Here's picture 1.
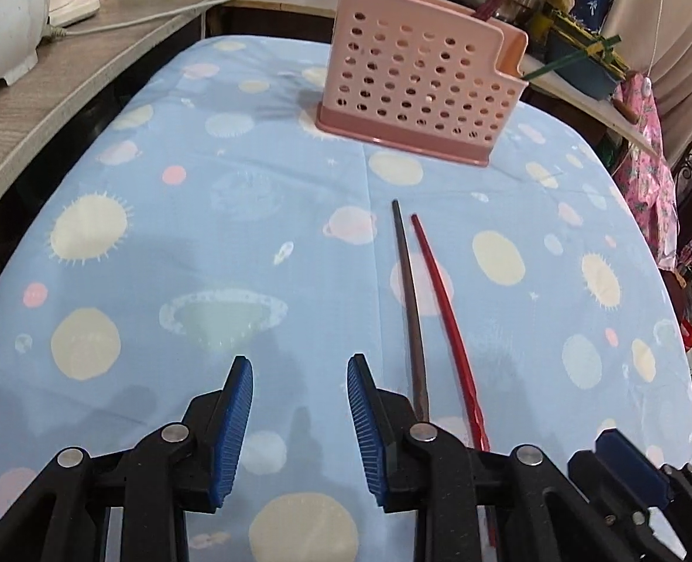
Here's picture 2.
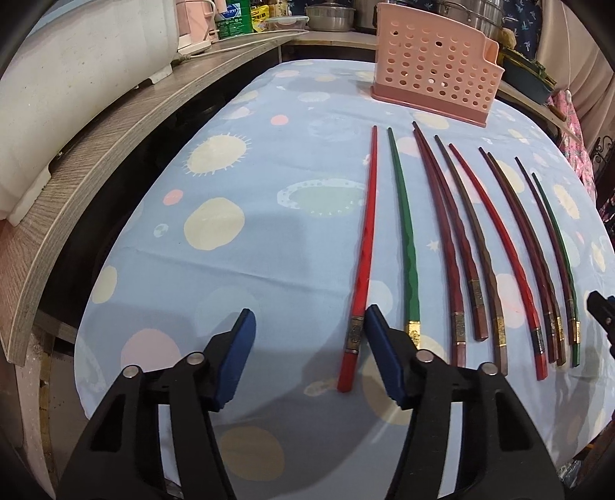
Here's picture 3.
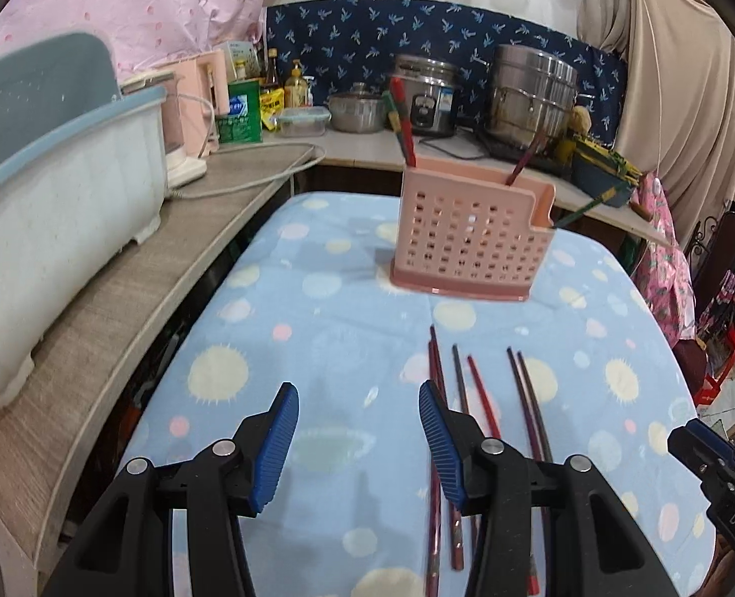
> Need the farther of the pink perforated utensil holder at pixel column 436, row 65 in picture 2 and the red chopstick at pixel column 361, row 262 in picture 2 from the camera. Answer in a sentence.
It would be the pink perforated utensil holder.
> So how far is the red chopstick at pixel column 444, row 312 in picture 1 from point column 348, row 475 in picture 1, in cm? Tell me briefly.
Around 12.0 centimetres, point to point.
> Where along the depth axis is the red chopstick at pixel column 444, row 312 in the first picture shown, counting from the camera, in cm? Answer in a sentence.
The red chopstick at pixel column 444, row 312 in the first picture shown sits about 23.2 centimetres away.
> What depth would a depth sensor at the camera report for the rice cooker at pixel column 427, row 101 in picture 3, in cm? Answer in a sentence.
Its depth is about 76.3 centimetres.
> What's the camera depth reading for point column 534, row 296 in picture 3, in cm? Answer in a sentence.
It's about 37.3 centimetres away.
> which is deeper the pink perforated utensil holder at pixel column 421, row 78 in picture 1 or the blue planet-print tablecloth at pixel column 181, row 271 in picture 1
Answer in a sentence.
That would be the pink perforated utensil holder.
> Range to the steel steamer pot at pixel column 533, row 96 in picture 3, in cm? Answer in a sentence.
The camera is 61.3 centimetres from the steel steamer pot at pixel column 533, row 96 in picture 3.
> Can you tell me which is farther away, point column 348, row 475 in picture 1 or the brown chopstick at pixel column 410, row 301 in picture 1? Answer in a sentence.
I think the brown chopstick at pixel column 410, row 301 in picture 1.
